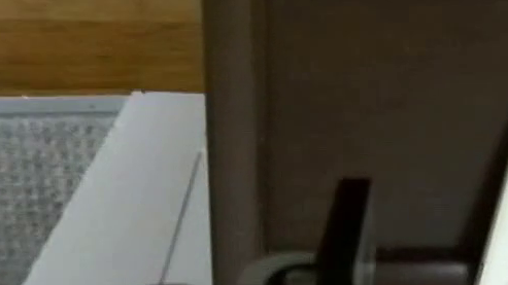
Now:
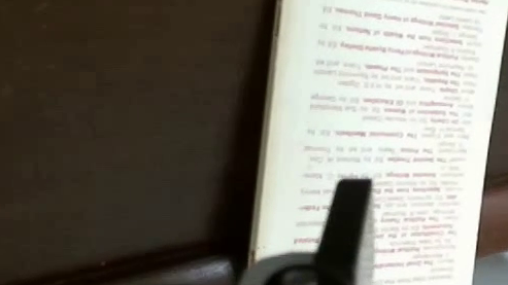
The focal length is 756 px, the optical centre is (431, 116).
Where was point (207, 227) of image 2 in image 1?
[457, 240]
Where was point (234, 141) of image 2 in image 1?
[484, 186]
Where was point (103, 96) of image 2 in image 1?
[407, 145]
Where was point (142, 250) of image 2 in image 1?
[414, 246]
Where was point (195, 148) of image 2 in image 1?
[457, 186]
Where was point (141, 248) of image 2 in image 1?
[413, 244]
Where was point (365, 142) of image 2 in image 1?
out of view
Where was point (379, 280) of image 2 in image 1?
out of view
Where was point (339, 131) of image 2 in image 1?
out of view
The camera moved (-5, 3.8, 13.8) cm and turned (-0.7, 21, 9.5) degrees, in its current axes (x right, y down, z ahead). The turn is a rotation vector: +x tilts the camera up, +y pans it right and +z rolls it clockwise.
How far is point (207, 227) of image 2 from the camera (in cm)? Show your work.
In image 1: (457, 240)
Lens distortion: small
Corrected for the turn = (457, 240) rotated by (0.7, -21, -9.5) degrees = (193, 254)
Disparity in y = 254 - 227 = 27 px
Pixels from centre = 254 - 116 = 138 px
Depth = (focal length · move down - pixels from centre · move ahead) / disparity = (756 · 3.8 - 138 · 13.8) / 27 = (2872.8 - 1904.4) / 27 = 968.4 / 27 = 35.9 cm
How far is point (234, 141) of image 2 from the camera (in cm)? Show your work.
In image 1: (484, 186)
Lens distortion: small
Corrected for the turn = (484, 186) rotated by (0.7, -21, -9.5) degrees = (212, 193)
Disparity in y = 193 - 141 = 52 px
Pixels from centre = 193 - 116 = 77 px
Depth = (focal length · move down - pixels from centre · move ahead) / disparity = (756 · 3.8 - 77 · 13.8) / 52 = (2872.8 - 1062.6) / 52 = 1810.2 / 52 = 34.8 cm
